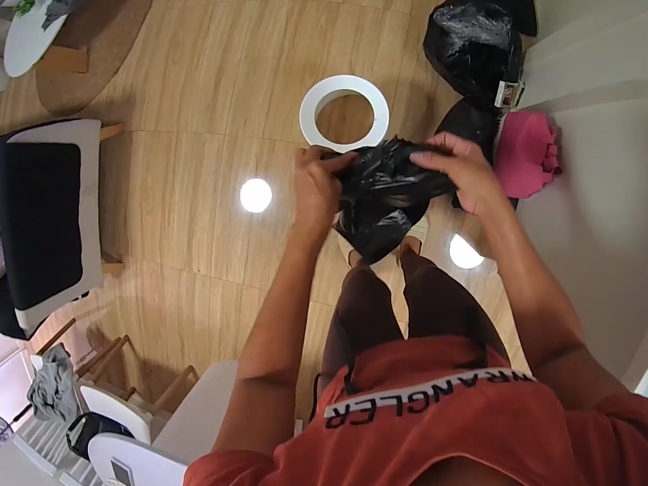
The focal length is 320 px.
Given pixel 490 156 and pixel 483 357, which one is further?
pixel 490 156

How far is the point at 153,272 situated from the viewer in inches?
53.92

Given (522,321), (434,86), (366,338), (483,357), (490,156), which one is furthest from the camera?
(434,86)

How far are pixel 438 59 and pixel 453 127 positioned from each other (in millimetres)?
223

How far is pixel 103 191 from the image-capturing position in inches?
50.97

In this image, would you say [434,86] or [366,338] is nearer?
[366,338]

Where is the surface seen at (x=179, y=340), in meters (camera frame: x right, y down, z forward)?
(-0.718, 0.462, 1.432)

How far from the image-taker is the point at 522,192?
72.9cm

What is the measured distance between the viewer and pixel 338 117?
1081 mm

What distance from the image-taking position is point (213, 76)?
1102 millimetres

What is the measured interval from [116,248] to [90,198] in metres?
0.352

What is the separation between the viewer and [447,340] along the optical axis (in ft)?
1.485

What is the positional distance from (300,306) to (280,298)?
0.029 m

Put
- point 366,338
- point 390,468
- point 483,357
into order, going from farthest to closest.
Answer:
point 366,338, point 483,357, point 390,468

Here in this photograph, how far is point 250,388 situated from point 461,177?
0.338 meters

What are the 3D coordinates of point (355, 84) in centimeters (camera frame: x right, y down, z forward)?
(7.9, -42.0, 77.6)

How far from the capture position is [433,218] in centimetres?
111.5

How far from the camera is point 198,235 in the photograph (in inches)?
50.61

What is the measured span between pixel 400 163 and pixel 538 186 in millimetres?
552

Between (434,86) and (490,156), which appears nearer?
(490,156)

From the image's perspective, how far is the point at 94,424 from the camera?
3.672 ft

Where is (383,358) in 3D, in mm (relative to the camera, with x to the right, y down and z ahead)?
(87, 167, 447)

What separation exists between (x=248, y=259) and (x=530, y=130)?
108.5cm
